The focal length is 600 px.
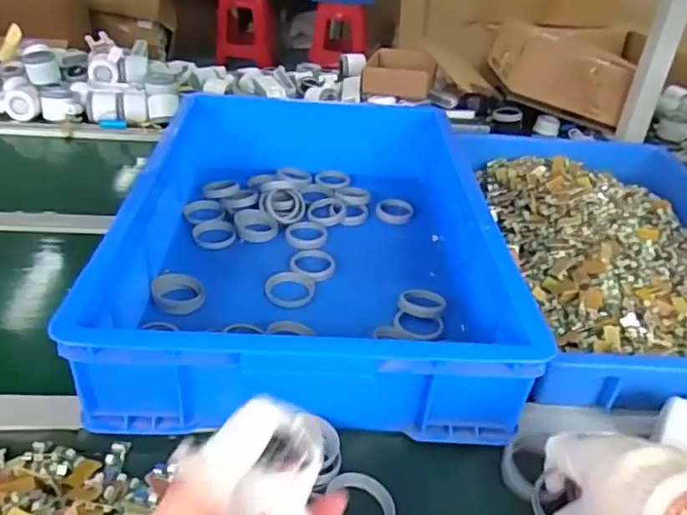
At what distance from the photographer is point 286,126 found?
103.2 cm

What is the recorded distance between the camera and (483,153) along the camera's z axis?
105.4cm

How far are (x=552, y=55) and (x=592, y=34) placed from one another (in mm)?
648

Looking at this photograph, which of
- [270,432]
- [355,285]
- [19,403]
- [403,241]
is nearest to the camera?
[270,432]

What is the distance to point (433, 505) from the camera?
511 millimetres

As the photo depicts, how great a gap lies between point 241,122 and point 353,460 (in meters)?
0.65

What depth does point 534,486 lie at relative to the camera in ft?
1.68

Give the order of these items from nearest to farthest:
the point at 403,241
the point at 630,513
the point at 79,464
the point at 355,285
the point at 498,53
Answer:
the point at 630,513
the point at 79,464
the point at 355,285
the point at 403,241
the point at 498,53

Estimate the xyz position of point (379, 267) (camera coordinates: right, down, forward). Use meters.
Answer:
(0.048, 0.014, 0.797)

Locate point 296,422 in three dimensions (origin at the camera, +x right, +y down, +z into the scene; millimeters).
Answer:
(-27, 95, 344)

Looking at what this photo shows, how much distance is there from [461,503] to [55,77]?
1210 millimetres

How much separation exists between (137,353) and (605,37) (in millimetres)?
1749

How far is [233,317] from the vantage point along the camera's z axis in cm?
69.4

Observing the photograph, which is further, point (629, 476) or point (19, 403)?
point (19, 403)

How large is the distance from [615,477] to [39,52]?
4.435ft

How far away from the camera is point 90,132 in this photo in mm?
1200

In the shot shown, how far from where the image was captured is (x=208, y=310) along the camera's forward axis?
0.71 metres

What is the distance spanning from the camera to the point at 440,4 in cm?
204.2

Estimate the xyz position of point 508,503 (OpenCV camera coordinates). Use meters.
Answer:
(0.141, 0.211, 0.513)

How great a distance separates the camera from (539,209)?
0.87m

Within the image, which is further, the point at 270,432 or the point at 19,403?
the point at 19,403

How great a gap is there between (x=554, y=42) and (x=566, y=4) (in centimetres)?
63.3

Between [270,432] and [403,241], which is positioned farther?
[403,241]
